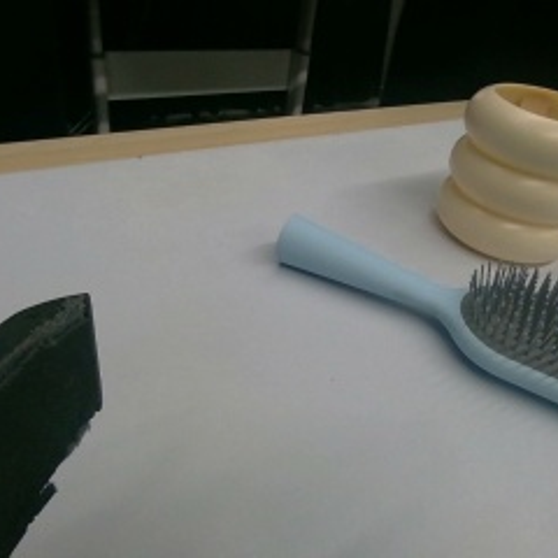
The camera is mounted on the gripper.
From where this photo was taken, how far away is the brush handle at (315, 249)?
The brush handle at (315, 249) sits about 29.7 centimeters away.
Would a 1 centimeter slot accommodate the brush handle at (315, 249) widthwise? Return a boolean.
False
how long is the thing, the brush handle at (315, 249)
Looks like 10.3 centimeters.
